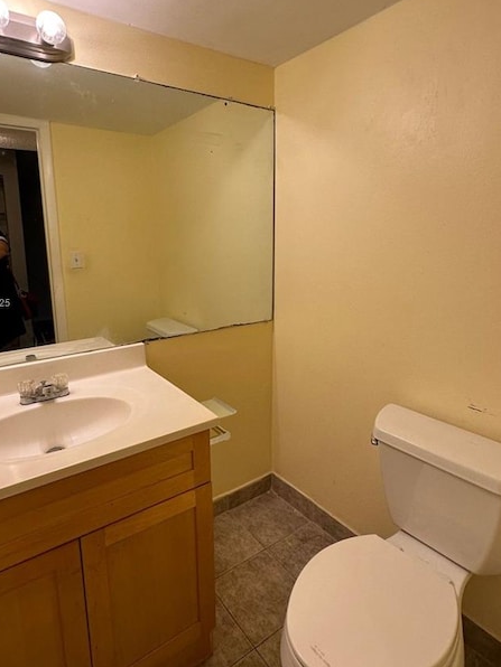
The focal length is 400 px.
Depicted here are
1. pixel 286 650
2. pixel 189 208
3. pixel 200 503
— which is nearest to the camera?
pixel 286 650

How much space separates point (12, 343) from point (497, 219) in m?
1.53

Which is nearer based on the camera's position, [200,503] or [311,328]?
[200,503]

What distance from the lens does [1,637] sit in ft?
2.89

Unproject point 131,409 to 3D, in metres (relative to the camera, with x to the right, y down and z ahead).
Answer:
(-0.37, 0.22, 1.20)

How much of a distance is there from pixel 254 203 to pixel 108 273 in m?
0.77

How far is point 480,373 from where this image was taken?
1249 millimetres

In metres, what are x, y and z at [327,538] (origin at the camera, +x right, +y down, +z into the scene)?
(0.33, 0.90, 1.86)

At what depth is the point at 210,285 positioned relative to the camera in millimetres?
1816

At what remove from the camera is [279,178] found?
1.76m

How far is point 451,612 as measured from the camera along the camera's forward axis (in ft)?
3.37

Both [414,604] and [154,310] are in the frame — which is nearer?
[414,604]

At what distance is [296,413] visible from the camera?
76.2 inches

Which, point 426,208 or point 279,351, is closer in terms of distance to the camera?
point 426,208

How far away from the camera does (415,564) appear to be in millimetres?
1155

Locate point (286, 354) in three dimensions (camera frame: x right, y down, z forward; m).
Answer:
(0.16, 0.09, 1.93)

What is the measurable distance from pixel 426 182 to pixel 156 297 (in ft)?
3.52

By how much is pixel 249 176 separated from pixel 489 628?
1869 mm

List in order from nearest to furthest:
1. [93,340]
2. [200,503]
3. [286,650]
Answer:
[286,650], [200,503], [93,340]

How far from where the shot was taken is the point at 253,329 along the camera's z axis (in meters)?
1.90

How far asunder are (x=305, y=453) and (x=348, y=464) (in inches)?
9.8

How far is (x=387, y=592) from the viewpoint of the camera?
1071 millimetres

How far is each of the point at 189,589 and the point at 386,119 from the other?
1605 mm
